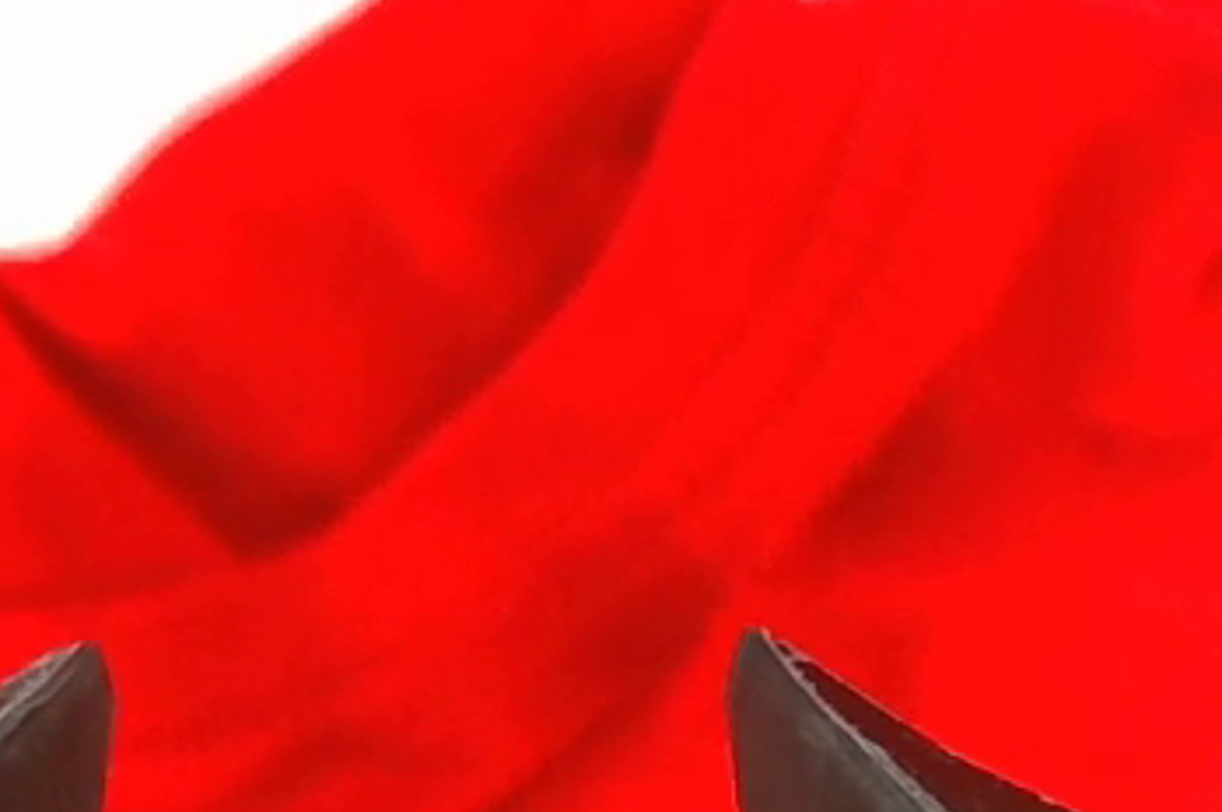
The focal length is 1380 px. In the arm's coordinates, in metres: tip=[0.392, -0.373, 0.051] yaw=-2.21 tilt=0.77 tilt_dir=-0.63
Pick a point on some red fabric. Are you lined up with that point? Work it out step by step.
Red fabric: at (632, 306)
Spot straight below the gripper: (416, 660)
Gap right in the picture ≈ 0.024 m
Gap up in the picture ≈ 0.039 m
Picture right, in the arm's axes = (cos(yaw), sin(yaw)) = (cos(-2.21), sin(-2.21)) = (-0.597, -0.803)
Picture up, in the arm's axes = (-sin(yaw), cos(yaw)) = (0.803, -0.597)
Move = gap right * picture right + gap up * picture up = 0.024 * (-0.597, -0.803) + 0.039 * (0.803, -0.597) = (0.017, -0.043) m
New position = tip + move = (0.392, -0.373) + (0.017, -0.043) = (0.409, -0.416) m
Distance to move = sqrt(0.017^2 + (-0.043)^2) = 0.046 m
Lined up (within 0.02 m)? 0.046 >= 0.02, so no
